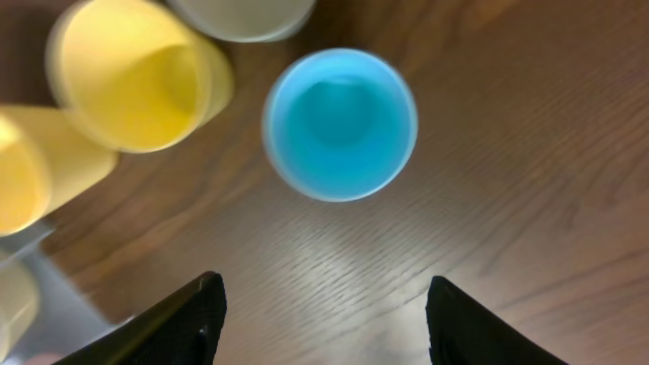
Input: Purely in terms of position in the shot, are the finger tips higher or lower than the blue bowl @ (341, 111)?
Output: Lower.
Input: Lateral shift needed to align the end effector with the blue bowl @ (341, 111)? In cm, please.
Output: 1.4 centimetres right.
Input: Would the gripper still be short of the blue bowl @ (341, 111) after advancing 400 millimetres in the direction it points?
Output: No.
